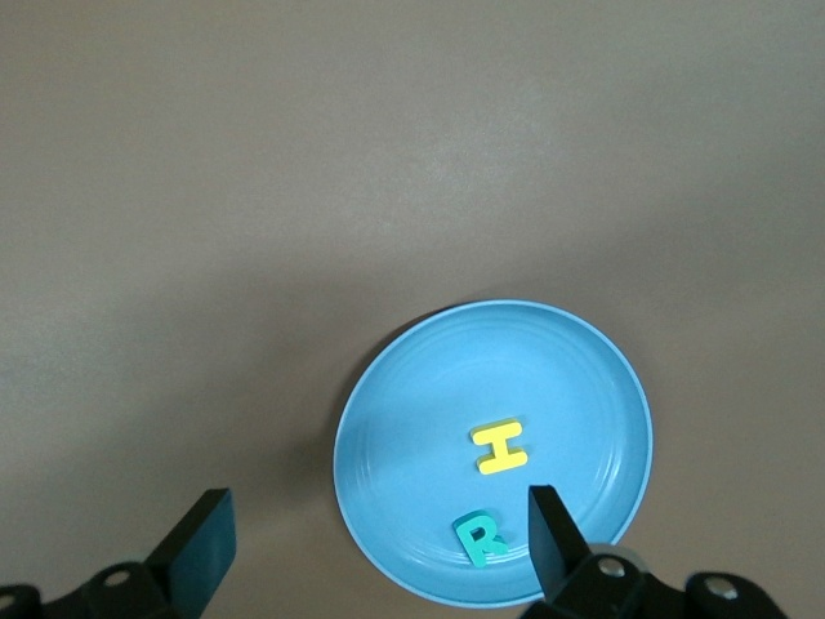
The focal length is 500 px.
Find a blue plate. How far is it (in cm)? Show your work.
Location: (487, 361)
Edges: (359, 547), (621, 355)
Apparent span = √((621 − 359)² + (547 − 355)²) = 325 px
Actual span ≈ 19.7 cm
Depth = focal length × actual span / apparent span = 500 × 19.7 / 325 = 30.3 cm
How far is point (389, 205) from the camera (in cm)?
29.8
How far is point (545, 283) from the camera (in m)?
0.32
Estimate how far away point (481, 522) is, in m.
0.32
